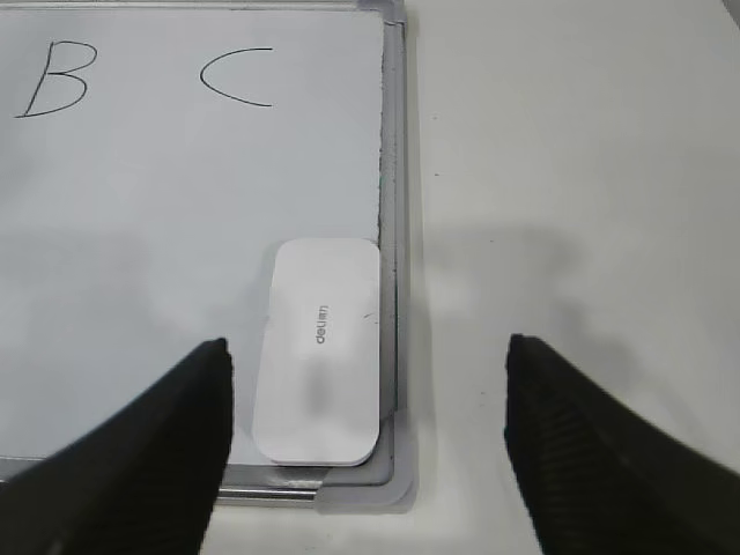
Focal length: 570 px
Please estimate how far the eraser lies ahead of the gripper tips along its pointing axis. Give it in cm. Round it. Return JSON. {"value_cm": 15}
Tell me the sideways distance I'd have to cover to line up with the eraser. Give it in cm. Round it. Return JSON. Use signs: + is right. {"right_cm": -2}
